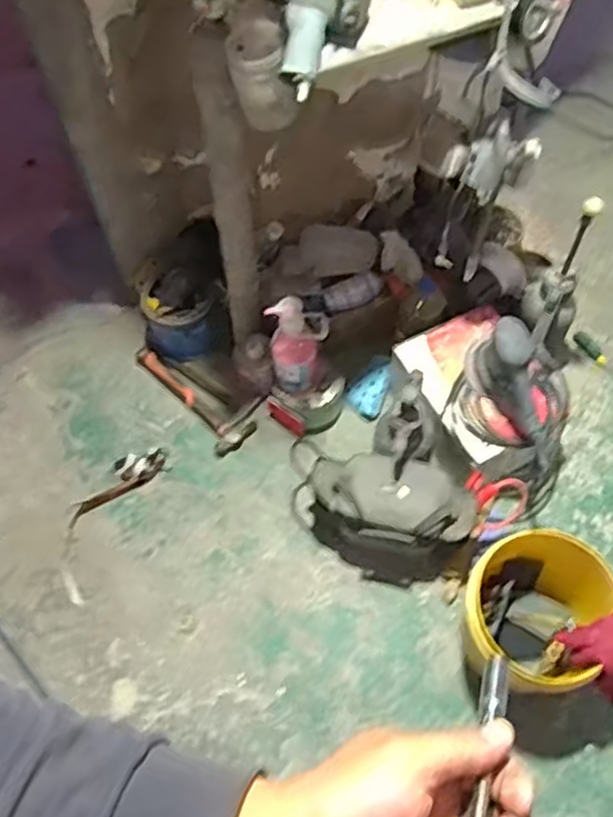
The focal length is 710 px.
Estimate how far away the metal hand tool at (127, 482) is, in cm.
153.1
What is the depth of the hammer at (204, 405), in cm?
163.4
